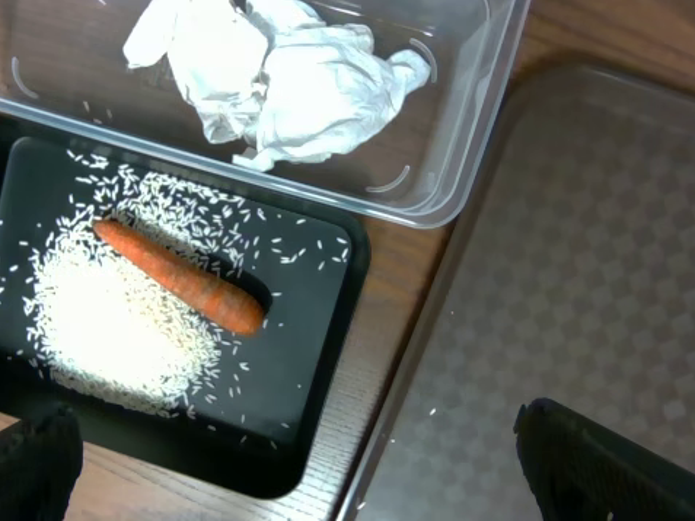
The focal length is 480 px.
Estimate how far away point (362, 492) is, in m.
0.33
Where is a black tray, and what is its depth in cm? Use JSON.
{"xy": [10, 169], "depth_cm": 33.3}
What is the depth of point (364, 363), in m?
0.32
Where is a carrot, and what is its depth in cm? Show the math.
Position in the image: (211, 296)
Opposite edges: (94, 225), (260, 325)
Apparent span = √((260 − 94)² + (325 − 225)²) = 194 px
Real span ≈ 13.1 cm
Depth = focal length × real span ÷ apparent span = 480 × 13.1 ÷ 194 = 32.4 cm
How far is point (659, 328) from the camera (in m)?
0.30
